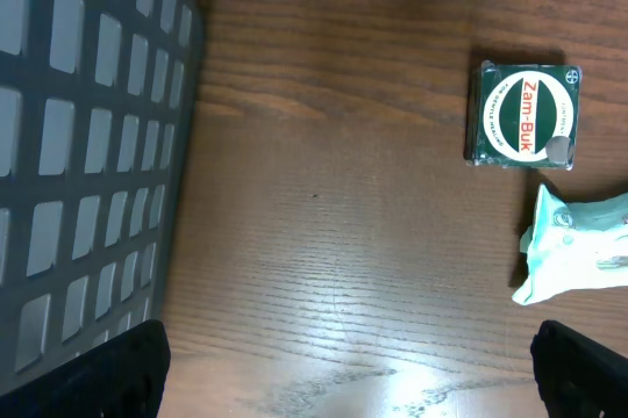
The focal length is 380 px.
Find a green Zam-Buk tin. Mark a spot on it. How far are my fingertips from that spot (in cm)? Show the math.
Where the fingertips would meet: pixel (342, 343), depth ≈ 9.5 cm
Green Zam-Buk tin: pixel (523, 96), depth ≈ 23.1 cm
Forward = object depth - fingertip depth = 23.1 - 9.5 = 13.6 cm
Right of the fingertips ≈ 11.0 cm
Down from the fingertips ≈ -10.3 cm
Distance = sqrt(forward^2 + right^2 + down^2) = sqrt(13.6^2 + 11.0^2 + (-10.3)^2) = 20.3 cm
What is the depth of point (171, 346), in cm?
29.1
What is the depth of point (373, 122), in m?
0.26
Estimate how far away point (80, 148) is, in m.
0.15
